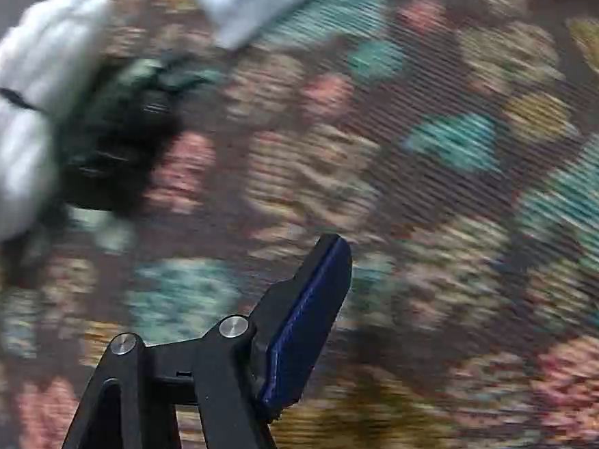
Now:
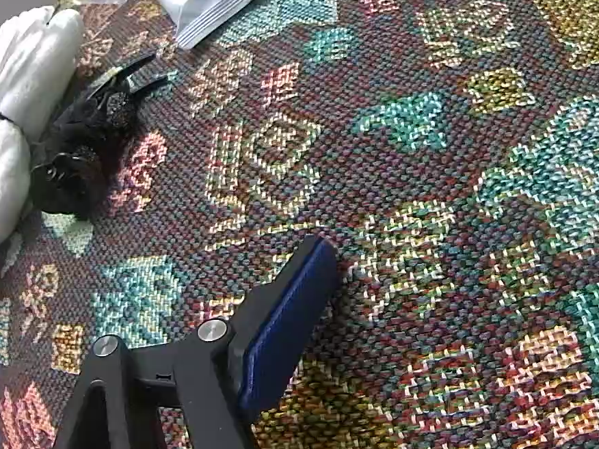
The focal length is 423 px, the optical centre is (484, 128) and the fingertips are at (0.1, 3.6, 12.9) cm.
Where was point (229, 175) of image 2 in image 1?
[275, 182]
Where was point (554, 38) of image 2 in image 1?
[589, 67]
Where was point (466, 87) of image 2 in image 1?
[508, 111]
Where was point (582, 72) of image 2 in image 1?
out of view
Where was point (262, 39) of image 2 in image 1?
[305, 45]
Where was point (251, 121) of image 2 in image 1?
[298, 131]
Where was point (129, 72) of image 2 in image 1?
[166, 68]
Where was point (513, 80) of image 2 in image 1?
[552, 108]
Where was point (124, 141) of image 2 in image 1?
[159, 140]
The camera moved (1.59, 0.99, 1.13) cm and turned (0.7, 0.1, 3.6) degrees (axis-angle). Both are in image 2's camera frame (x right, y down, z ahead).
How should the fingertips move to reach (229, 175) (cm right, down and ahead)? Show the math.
Match in image 1: (275, 182)
Lens distortion: too large to triangulate
Depth ≈ 13.2 cm
Right of the camera ≈ -9.2 cm
Down from the camera ≈ 1.7 cm
Offset = (right, down, depth) - fingertips = (-9.2, 1.7, 13.2) - (0.1, 3.6, 12.9) = (-9.3, -1.9, 0.3) cm
Between the fingers? no
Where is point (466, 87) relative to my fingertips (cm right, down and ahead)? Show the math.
Match in image 1: (508, 111)
Lens distortion: small
Corrected for the turn = (508, 111) rotated by (-0.7, -0.1, -3.6) degrees = (506, 115)
Disparity in x = 506 - 466 = 40 px
Pixels from centre = 506 - 484 = 22 px
Depth = (focal length * move right - pixels from centre * move ahead) / disparity = (423 * 1.59 - 22 * 1.13) / 40 = (672.57 - 24.86) / 40 = 647.71 / 40 = 16.2 cm
Right of the camera = (x - centre x) * depth / focal length = (466 - 484) * 16.2 / 423 = -0.7 cm
Down from the camera = (y - centre y) * depth / focal length = (87 - 128) * 16.2 / 423 = -1.6 cm
Offset = (right, down, depth) - fingertips = (-0.7, -1.6, 16.2) - (0.1, 3.6, 12.9) = (-0.8, -5.2, 3.3) cm
Between the fingers? no
